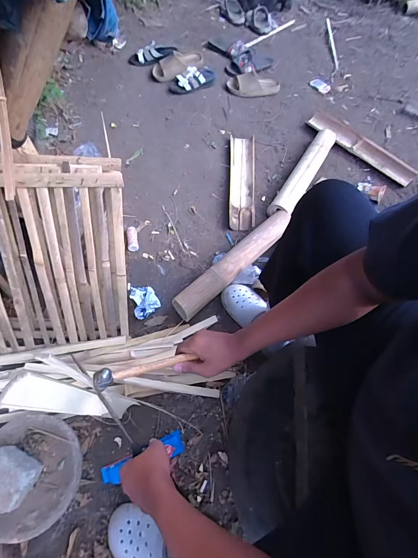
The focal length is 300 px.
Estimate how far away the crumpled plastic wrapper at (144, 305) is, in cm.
96.7
